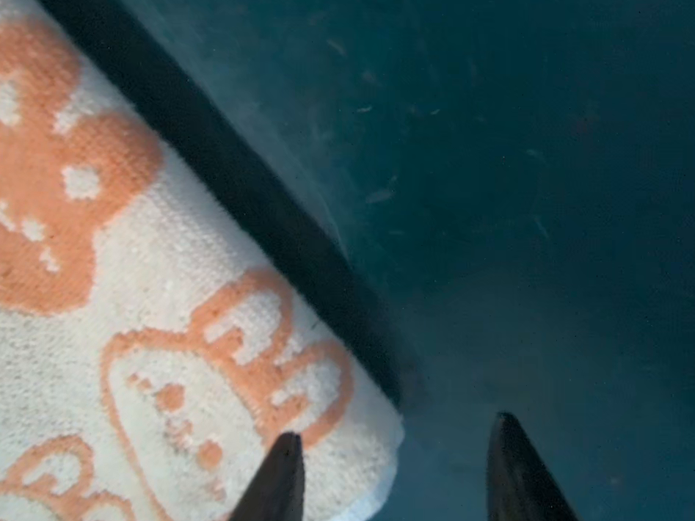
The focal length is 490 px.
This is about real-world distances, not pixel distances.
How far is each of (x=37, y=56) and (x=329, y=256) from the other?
0.07 m

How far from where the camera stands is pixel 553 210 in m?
0.11

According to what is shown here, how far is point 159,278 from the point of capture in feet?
0.38

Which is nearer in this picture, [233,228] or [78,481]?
[233,228]

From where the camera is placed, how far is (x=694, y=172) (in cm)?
10.2

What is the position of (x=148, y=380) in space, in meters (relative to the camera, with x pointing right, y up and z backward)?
(-0.046, -0.025, -0.124)

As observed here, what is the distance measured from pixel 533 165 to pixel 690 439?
0.08 m

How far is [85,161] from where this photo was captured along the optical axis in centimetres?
10.5

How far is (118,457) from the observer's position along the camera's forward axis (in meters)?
0.14

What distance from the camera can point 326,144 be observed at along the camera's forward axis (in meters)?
0.10

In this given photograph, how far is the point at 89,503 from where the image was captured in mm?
143

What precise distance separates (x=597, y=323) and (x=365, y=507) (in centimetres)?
7.0

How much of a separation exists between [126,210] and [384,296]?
0.197 feet

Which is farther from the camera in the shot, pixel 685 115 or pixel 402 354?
pixel 402 354

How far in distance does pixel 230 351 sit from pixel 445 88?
7.3 cm

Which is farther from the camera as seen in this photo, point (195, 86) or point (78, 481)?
point (78, 481)

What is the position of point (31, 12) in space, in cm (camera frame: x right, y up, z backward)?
(-6.2, 4.6, -9.6)

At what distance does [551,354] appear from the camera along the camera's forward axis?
0.12 m

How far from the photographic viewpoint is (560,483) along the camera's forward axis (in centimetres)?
14.0

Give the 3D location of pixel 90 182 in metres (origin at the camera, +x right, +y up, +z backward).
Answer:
(-0.054, 0.016, -0.107)

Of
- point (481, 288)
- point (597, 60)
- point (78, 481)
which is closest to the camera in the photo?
point (597, 60)

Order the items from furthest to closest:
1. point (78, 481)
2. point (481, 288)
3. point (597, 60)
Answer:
1. point (78, 481)
2. point (481, 288)
3. point (597, 60)

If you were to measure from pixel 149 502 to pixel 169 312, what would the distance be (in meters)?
0.05
